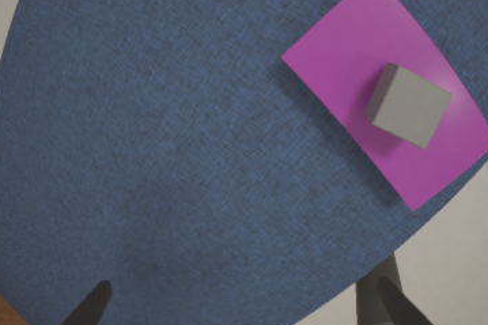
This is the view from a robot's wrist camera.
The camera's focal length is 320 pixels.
To center on the block at column 407, row 105, the arm must translate right.
Between the spot at pixel column 273, row 248 and the spot at pixel column 430, row 93, the end effector is closest to the spot at pixel column 430, row 93.
The planar move that aligns the end effector with the box at column 355, row 72 is 108 mm to the right and 69 mm up.
